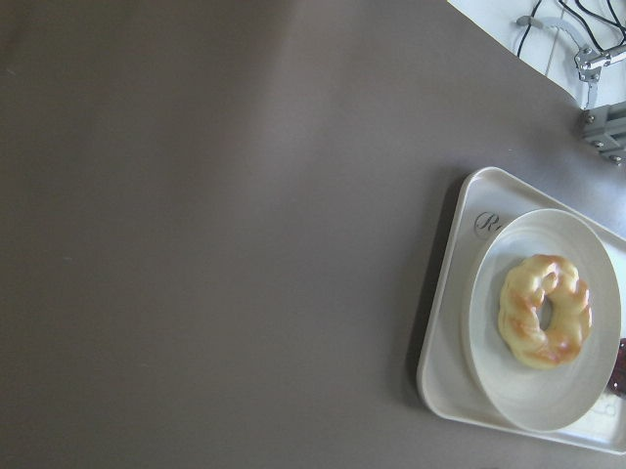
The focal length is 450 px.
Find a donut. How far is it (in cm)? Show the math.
Location: (544, 276)
Opposite edges: (544, 255), (544, 368)
Size in the image = 368 − 255 = 113 px
True size ≈ 9.8 cm
Depth = focal length × true size ÷ size in the image = 450 × 9.8 ÷ 113 = 39.0 cm
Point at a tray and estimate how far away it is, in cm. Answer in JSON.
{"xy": [494, 197], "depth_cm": 39.6}
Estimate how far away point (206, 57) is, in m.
0.28
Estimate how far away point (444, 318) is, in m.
0.36
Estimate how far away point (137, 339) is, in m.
0.25
